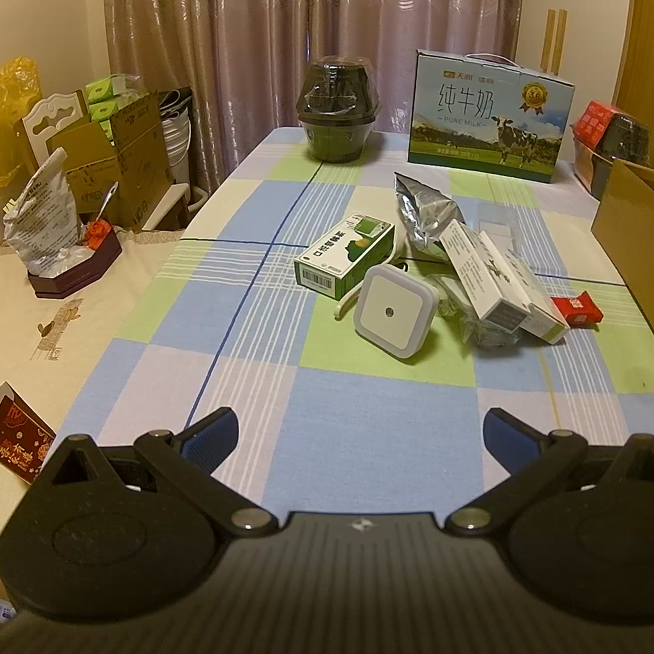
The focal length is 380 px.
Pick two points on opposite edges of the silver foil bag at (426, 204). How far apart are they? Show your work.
Physical size ~ 6.4 cm
Endpoints: (399, 216), (447, 196)
Size in the image = sqrt((447 - 399)**2 + (216 - 196)**2) = 52 px
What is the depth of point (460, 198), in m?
0.53
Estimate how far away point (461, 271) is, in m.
0.32
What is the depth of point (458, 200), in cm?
52.4
